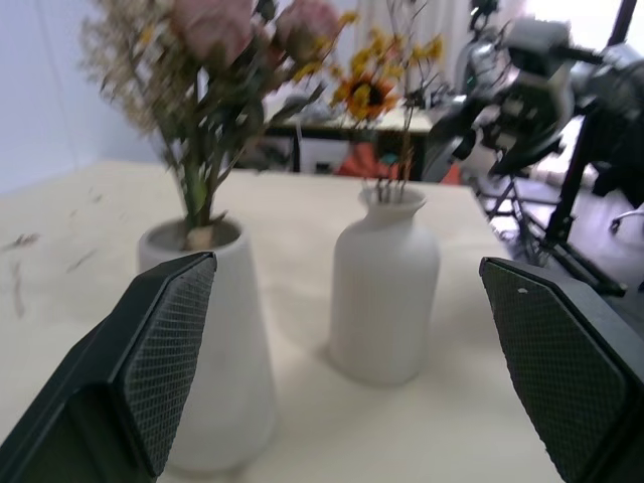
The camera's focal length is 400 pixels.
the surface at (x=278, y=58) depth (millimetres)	193
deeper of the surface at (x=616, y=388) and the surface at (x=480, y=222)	surface at (x=480, y=222)
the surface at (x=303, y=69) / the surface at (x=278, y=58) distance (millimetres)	13
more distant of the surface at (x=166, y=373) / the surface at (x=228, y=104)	surface at (x=228, y=104)
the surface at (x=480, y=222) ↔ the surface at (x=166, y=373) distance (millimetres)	565
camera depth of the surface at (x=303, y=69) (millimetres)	198
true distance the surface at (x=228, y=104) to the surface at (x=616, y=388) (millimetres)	180
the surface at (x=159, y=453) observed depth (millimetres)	68
